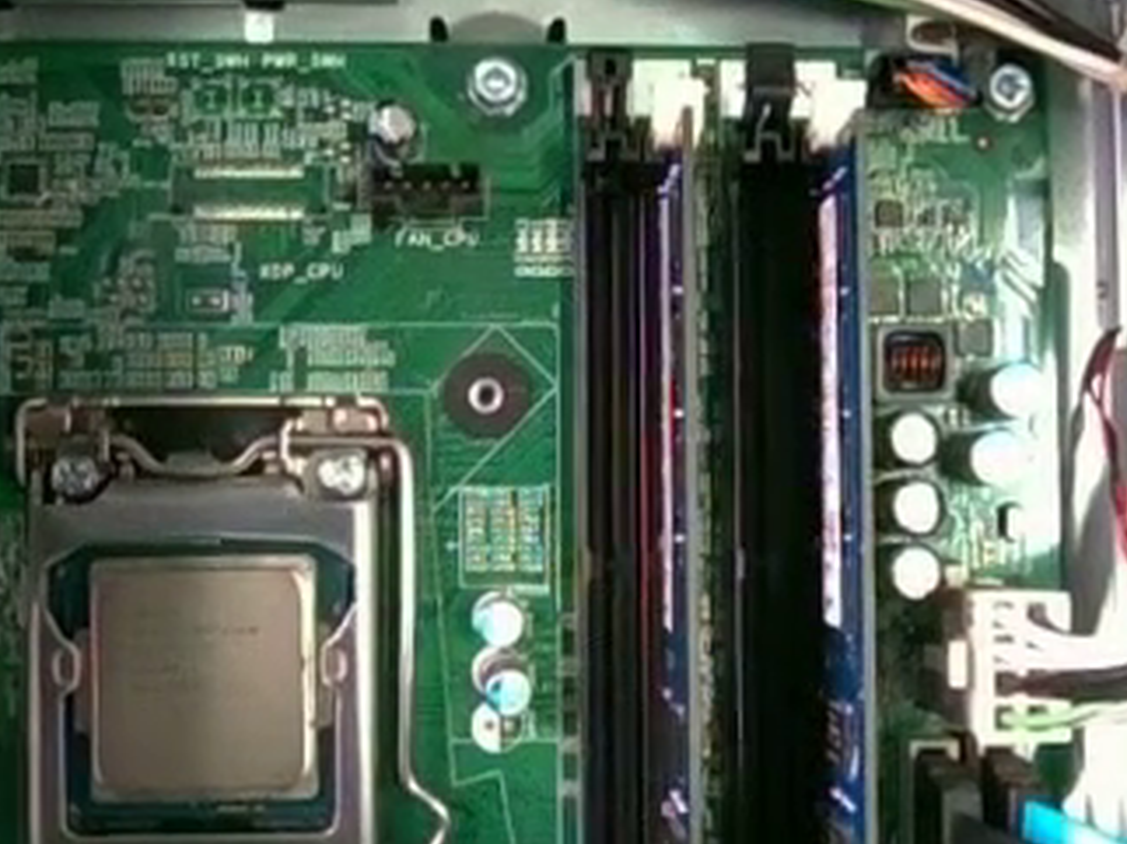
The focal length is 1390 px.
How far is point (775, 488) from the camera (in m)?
0.187
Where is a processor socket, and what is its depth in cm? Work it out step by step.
Position in the image: (211, 695)
Edge pixels: (199, 558), (199, 803)
Span in pixels = 803 - 558 = 245 px
Real span ≈ 3.3 cm
Depth = focal length * real span / span in pixels = 1390 * 3.3 / 245 = 18.7 cm
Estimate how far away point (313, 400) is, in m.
0.192
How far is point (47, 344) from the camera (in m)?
0.191
